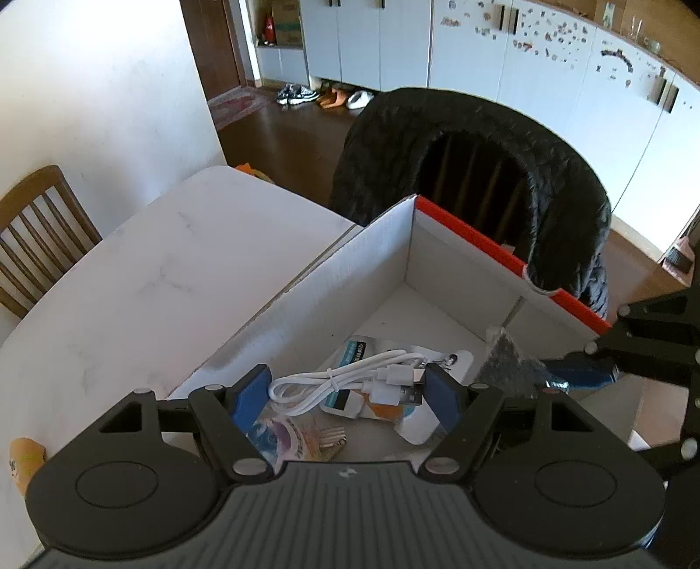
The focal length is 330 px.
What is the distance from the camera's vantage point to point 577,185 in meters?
0.390

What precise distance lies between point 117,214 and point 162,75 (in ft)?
1.616

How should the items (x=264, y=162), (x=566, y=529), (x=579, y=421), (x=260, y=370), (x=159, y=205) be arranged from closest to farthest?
(x=566, y=529)
(x=579, y=421)
(x=260, y=370)
(x=159, y=205)
(x=264, y=162)

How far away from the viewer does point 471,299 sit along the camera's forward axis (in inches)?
9.58

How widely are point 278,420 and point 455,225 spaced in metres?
0.164

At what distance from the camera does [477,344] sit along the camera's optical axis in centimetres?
26.7

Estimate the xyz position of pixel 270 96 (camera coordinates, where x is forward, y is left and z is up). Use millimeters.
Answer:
(2244, 622, 1560)

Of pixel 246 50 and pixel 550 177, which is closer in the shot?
pixel 550 177

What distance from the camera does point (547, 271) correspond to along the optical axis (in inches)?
18.45

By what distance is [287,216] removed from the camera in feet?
1.216

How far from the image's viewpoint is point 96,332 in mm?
292

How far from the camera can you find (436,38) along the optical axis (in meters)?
1.277

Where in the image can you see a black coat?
(467,113)

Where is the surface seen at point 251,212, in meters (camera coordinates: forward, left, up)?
(0.378, 0.117, 0.096)

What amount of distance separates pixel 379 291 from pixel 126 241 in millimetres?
348

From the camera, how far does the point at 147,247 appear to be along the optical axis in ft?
1.174

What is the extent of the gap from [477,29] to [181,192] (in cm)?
156.7

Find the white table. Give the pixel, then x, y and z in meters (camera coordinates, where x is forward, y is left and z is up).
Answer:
(145, 270), at (0.338, 0.241, 0.025)

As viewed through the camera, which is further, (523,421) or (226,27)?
(226,27)

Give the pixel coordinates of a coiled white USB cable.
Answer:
(344, 380)
